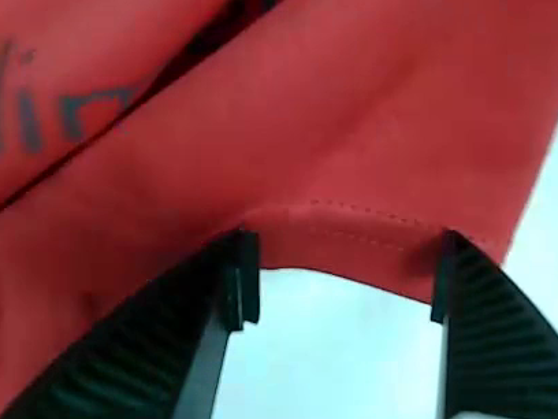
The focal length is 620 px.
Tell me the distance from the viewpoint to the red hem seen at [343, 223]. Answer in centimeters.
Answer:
approximately 14.1 centimeters
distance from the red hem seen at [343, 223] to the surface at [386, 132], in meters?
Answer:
approximately 0.023 meters
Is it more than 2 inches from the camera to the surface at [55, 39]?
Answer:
yes
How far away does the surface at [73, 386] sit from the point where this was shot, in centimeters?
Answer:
approximately 8.9 centimeters
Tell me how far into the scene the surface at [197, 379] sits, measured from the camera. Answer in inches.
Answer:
approximately 3.9 inches
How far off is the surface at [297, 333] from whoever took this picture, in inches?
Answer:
approximately 6.2 inches
